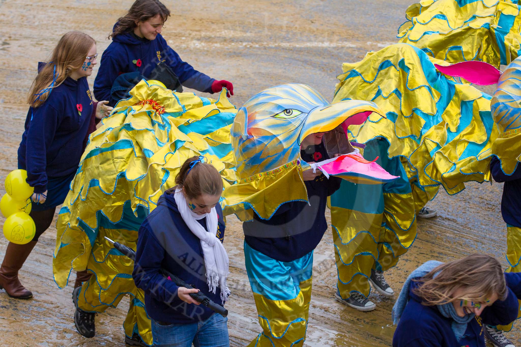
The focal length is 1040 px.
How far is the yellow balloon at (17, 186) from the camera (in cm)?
706.2
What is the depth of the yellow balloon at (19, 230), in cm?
712.5
